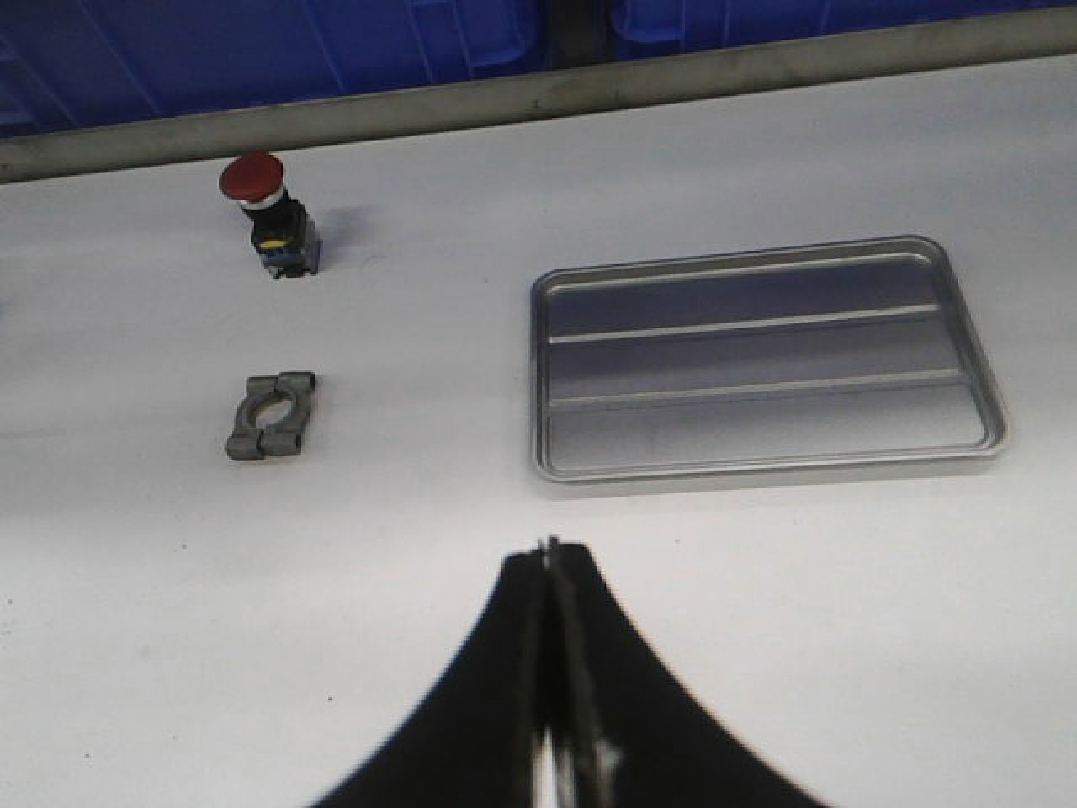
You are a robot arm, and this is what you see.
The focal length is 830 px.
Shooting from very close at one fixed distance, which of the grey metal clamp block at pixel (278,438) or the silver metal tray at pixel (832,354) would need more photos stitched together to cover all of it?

the silver metal tray

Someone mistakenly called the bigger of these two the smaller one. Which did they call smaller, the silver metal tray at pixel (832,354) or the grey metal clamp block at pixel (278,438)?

the silver metal tray

